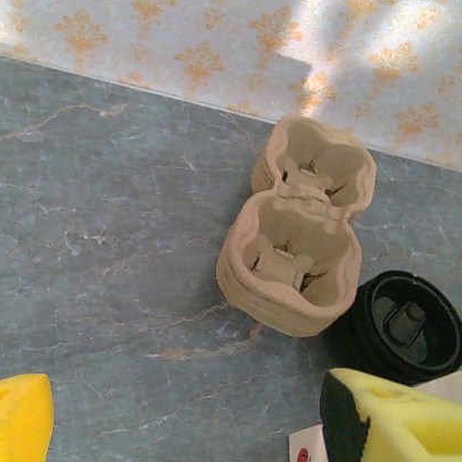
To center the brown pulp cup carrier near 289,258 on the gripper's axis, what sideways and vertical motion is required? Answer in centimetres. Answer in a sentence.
It's 9.4 cm right and 12.1 cm down in the gripper's frame.
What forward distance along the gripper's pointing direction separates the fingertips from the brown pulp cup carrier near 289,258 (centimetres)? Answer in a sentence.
It's 27.5 cm.
